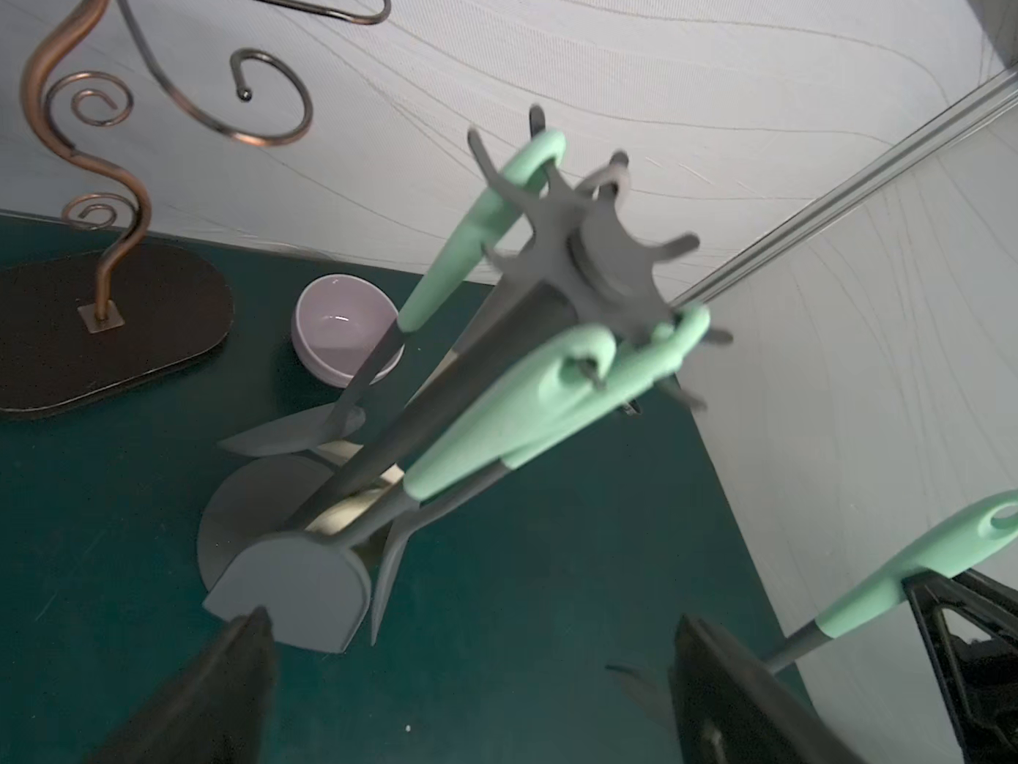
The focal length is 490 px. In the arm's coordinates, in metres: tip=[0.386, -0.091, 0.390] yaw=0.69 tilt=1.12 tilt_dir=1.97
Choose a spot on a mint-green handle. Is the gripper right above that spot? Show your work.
Mint-green handle: pixel (937, 553)
Spot straight below the gripper: (215, 692)
Offset right in the image ≈ 0.293 m
Offset up in the image ≈ 0.054 m
Image right, in the arm's axes = (cos(yaw), sin(yaw)) = (cos(0.69), sin(0.69)) = (0.771, 0.637)
Image up, in the arm's axes = (-sin(yaw), cos(yaw)) = (-0.637, 0.771)
Move = offset right × image right + offset up × image up = 0.293 × (0.771, 0.637) + 0.054 × (-0.637, 0.771) = (0.192, 0.228) m
Target = tip + move = (0.386, -0.091) + (0.192, 0.228) = (0.578, 0.137) m
Length of the move = √(0.192² + 0.228²) = 0.298 m
Lined up (within 0.02 m)? 0.298 ≥ 0.02, so no
